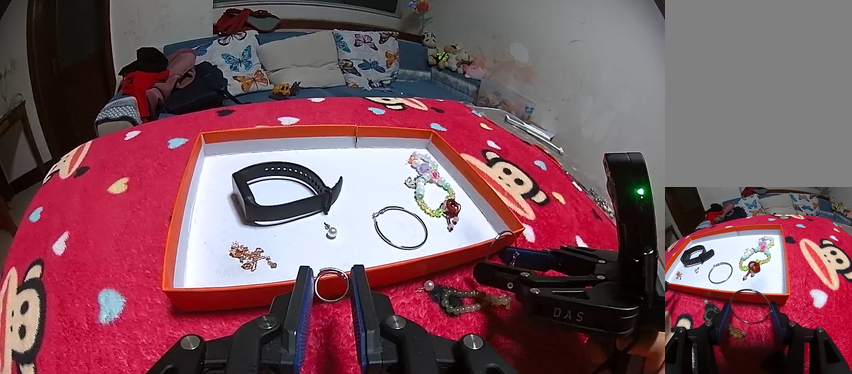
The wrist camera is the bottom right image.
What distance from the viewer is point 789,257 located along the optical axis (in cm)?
18.1

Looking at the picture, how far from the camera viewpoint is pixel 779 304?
0.422ft

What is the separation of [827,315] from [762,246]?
0.17m

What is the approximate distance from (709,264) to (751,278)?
10.6 centimetres

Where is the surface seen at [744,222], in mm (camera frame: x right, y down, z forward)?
(-51, -221, 319)

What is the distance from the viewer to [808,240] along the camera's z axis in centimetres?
20.8

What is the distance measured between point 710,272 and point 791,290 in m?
0.15

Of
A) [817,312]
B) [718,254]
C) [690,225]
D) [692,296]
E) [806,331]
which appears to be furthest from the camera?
[690,225]

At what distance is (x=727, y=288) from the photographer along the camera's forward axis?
0.494 feet

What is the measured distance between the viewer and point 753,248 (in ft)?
0.65

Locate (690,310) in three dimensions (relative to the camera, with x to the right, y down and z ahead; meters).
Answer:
(-0.116, 0.052, 0.131)

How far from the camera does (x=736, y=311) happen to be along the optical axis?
5.06 inches

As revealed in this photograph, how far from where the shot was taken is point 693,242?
0.876 ft

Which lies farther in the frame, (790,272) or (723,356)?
(790,272)

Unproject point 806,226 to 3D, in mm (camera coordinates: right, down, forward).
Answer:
(163, -179, 258)

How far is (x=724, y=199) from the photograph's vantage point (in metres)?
1.29

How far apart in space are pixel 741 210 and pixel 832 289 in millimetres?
1495

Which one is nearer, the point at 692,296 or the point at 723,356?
the point at 723,356

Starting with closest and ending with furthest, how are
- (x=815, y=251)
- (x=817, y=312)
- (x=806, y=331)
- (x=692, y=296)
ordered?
(x=806, y=331) → (x=817, y=312) → (x=692, y=296) → (x=815, y=251)

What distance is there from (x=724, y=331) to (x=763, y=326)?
0.168 feet

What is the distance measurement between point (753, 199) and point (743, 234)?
1537 mm

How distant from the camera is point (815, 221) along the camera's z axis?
288 mm

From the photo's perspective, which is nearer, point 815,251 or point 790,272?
point 790,272
